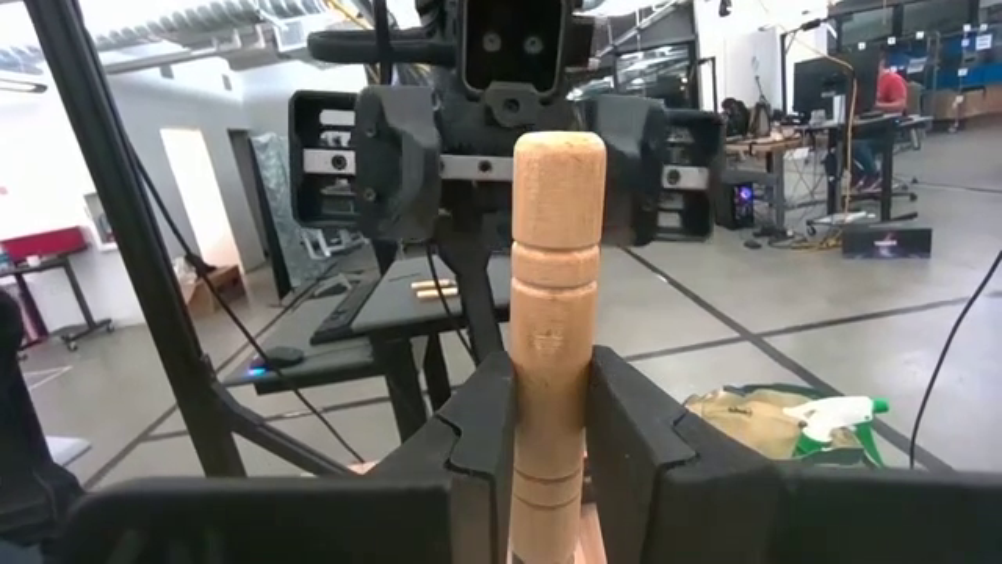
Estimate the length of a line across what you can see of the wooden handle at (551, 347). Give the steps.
Physical size ≈ 1.5 cm
Edges: (510, 346), (590, 349)
Size in pixels = sqrt((590 - 510)^2 + (349 - 346)^2) = 80 px
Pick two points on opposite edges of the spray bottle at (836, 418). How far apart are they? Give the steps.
Physical size ≈ 9.1 cm
Edges: (801, 429), (889, 404)
Size in pixels = sqrt((889 - 801)^2 + (429 - 404)^2) = 91 px
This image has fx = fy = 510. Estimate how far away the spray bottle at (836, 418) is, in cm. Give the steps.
Depth = focal length * physical size / size in pixels = 510 * 9.1 / 91 = 51.0 cm
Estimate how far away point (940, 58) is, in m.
5.814
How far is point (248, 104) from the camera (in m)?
5.769
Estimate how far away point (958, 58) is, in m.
5.799
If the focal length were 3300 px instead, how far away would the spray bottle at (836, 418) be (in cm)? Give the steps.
Depth = focal length * physical size / size in pixels = 3300 * 9.1 / 91 = 330.0 cm
